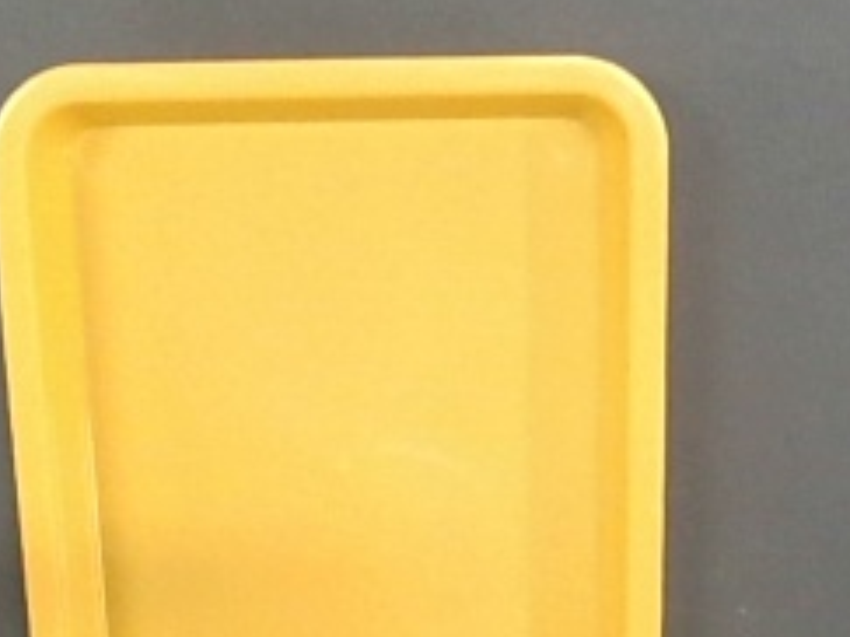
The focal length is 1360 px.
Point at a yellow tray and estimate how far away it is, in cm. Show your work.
Position in the image: (330, 309)
Edges: (14, 461), (664, 449)
Apparent size = sqrt((664 - 14)^2 + (461 - 449)^2) = 650 px
Real size ≈ 26.5 cm
Distance from the camera = focal length * real size / apparent size = 1360 * 26.5 / 650 = 55.4 cm
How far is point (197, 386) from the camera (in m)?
0.574
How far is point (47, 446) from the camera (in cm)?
55.4
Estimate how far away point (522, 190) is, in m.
0.554
